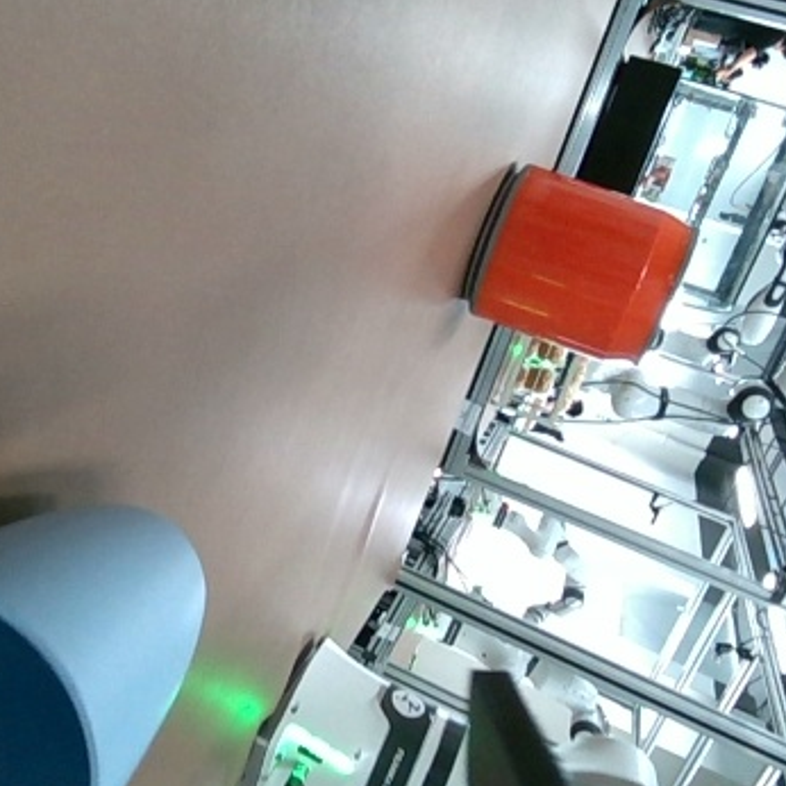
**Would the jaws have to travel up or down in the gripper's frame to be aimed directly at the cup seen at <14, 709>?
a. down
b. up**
a.

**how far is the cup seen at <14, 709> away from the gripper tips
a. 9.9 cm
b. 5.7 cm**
a.

